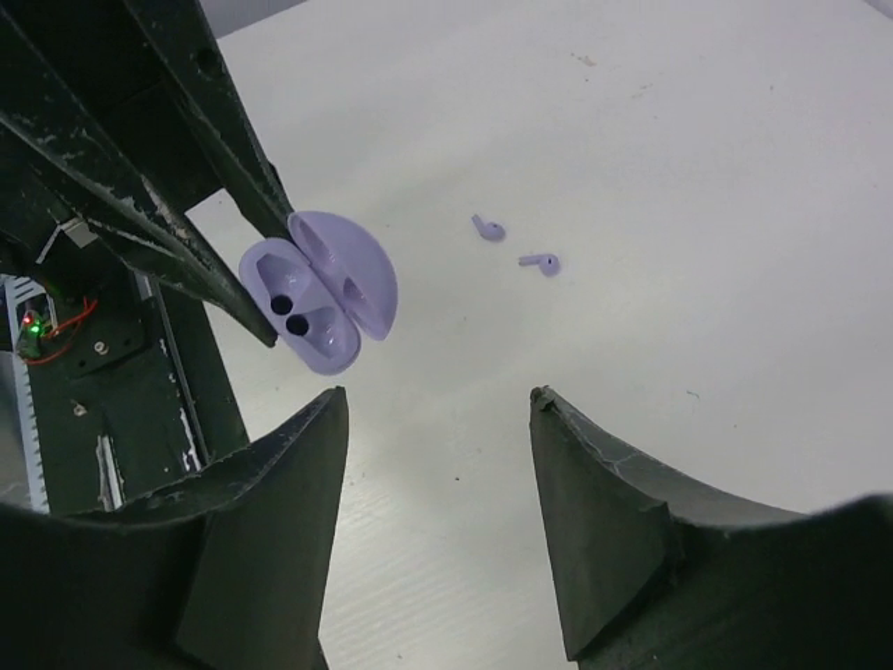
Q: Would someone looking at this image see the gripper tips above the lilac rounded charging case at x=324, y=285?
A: No
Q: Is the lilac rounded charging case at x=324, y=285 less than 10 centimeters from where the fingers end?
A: Yes
